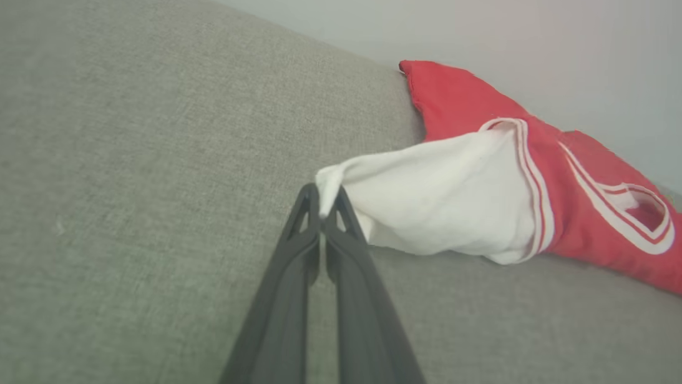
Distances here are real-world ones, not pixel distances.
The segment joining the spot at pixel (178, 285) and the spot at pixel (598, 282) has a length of 25.2 centimeters.
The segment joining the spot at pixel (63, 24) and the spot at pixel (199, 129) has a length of 13.7 centimeters.
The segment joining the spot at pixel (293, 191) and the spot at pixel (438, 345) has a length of 10.2 centimeters.
